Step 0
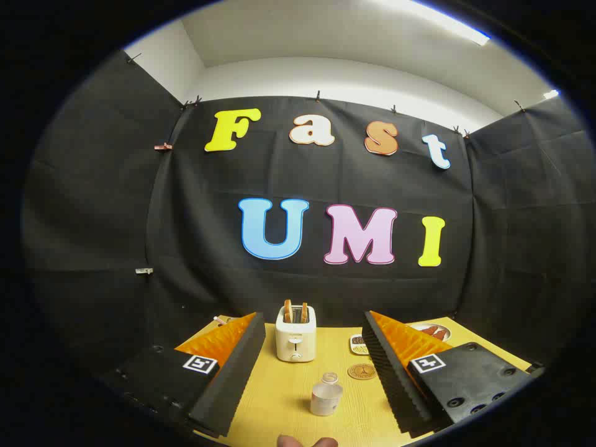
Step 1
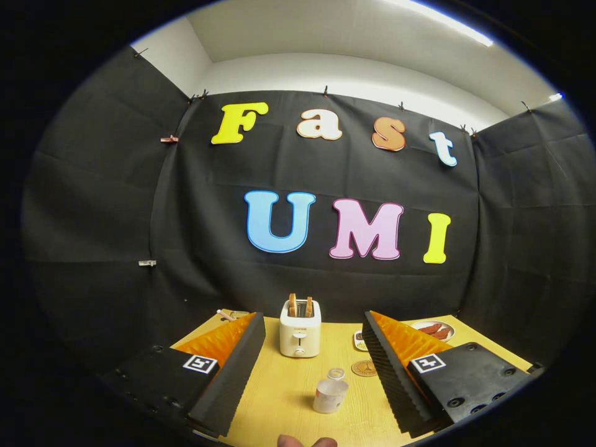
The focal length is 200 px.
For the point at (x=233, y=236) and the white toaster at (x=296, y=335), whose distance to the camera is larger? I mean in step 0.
The point at (x=233, y=236)
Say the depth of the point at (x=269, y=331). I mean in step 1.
70.0 cm
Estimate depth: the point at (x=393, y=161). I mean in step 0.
94.9 cm
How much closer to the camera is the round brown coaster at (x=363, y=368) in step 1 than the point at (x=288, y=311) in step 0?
18.6 cm
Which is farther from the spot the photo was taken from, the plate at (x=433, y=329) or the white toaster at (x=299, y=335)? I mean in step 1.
The plate
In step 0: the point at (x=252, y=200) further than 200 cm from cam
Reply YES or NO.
NO
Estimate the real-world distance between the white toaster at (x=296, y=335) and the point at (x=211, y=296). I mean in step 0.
55.0 cm
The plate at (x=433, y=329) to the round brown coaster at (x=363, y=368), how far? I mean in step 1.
42.9 cm
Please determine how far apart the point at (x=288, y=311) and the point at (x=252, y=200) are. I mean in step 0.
56.8 cm
